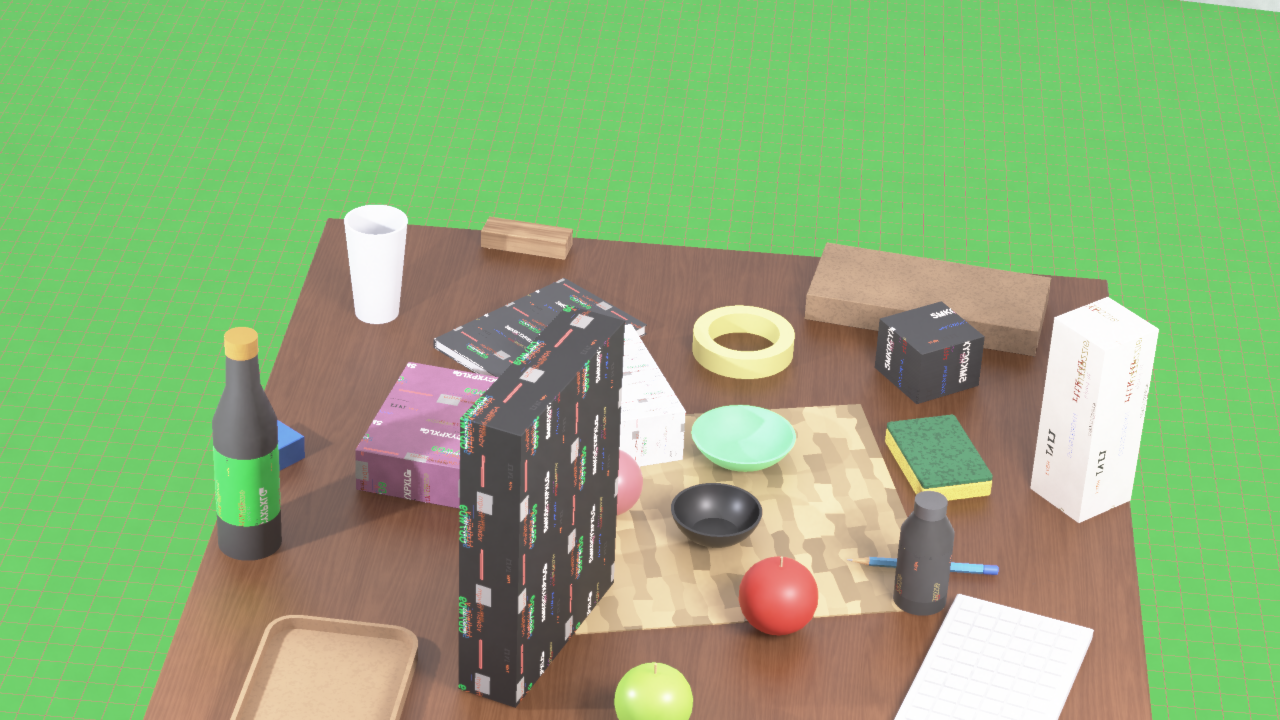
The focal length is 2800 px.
Which one is closer up, the block at (x=526, y=238) or pixel (x=312, y=630)?
[A] the block at (x=526, y=238)
[B] pixel (x=312, y=630)
B

Need the farther of pixel (x=748, y=110) and the bowl at (x=716, y=514) from the camera.
[A] the bowl at (x=716, y=514)
[B] pixel (x=748, y=110)
B

How far away does the sponge at (x=938, y=457) sit from the point where this was shot?
[A] 4.9 feet
[B] 9.1 feet
B

Please give distance of the block at (x=526, y=238) from the bowl at (x=716, y=514).
[A] 3.4 feet
[B] 0.5 feet
[C] 0.9 feet
[D] 1.7 feet
D

What's the distance to pixel (x=614, y=58) from the camera position?
[A] 16.7 feet
[B] 11.2 feet
A

